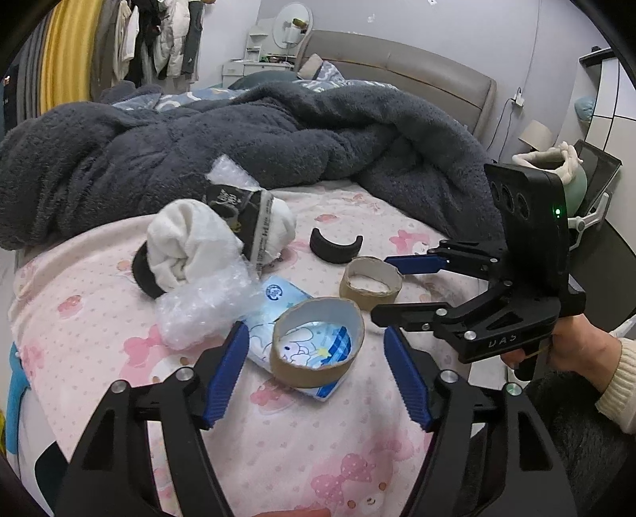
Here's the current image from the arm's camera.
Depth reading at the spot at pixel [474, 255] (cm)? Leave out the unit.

18.1

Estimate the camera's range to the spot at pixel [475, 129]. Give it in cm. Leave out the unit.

120.3

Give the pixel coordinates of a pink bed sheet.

[278, 449]

